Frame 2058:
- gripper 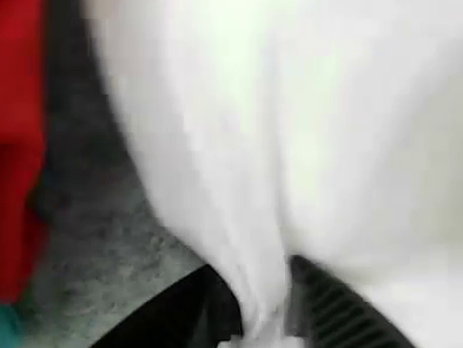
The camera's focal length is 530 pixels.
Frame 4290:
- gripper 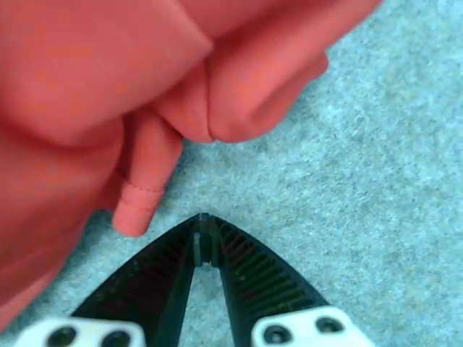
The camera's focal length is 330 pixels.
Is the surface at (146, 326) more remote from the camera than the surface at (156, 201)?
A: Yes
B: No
B

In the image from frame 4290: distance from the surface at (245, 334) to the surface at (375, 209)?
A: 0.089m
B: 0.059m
A

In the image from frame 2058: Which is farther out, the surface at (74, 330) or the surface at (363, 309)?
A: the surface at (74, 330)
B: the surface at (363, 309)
A

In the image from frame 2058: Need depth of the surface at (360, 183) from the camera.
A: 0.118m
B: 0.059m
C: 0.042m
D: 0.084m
A

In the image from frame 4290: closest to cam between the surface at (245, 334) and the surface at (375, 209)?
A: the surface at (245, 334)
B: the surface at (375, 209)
A

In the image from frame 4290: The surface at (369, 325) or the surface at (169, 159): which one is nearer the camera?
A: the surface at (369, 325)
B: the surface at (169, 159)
B

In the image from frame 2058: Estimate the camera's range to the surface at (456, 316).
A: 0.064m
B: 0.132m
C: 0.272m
B

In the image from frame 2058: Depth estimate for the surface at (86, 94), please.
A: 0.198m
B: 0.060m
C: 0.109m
C

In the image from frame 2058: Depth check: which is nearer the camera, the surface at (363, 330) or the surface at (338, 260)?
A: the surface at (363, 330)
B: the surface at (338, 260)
A

